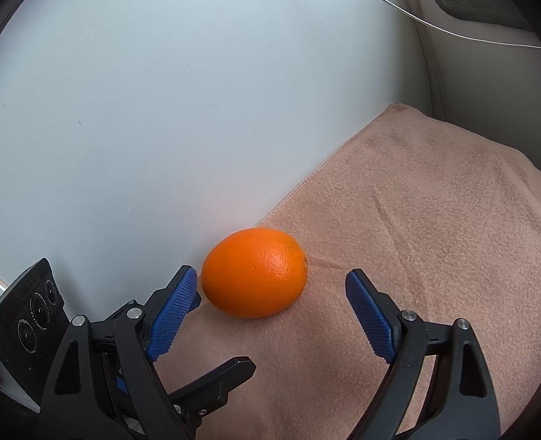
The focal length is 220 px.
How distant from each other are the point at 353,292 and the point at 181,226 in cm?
12.7

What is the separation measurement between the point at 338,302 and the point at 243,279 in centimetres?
6.1

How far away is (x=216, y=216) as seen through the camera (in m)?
0.166

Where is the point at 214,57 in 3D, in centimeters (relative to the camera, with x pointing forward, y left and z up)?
(10.5, 3.6, 10.3)

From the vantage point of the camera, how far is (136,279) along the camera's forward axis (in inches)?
6.06

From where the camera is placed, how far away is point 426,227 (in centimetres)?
11.7

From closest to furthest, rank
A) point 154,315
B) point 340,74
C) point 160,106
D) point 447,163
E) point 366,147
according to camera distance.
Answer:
point 154,315, point 160,106, point 447,163, point 340,74, point 366,147

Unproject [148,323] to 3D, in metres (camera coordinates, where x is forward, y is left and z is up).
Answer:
(0.067, 0.047, -0.040)

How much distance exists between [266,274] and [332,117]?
0.147 m

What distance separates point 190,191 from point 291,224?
0.270ft

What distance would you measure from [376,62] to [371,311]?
234 mm

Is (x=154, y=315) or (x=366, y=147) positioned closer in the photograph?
(x=154, y=315)

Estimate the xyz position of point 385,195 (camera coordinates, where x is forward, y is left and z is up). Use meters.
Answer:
(0.149, -0.089, 0.018)

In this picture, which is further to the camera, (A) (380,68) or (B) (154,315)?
(A) (380,68)

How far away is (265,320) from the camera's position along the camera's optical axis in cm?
14.0

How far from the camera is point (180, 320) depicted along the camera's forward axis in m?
0.090

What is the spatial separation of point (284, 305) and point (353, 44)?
9.03 inches

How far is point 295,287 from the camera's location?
0.412ft

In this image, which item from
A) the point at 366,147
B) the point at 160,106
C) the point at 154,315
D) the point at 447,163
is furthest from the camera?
the point at 366,147

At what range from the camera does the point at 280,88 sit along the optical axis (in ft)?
0.451

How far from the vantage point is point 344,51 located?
14.2cm

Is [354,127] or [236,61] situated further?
[354,127]

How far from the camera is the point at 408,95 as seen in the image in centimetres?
21.1
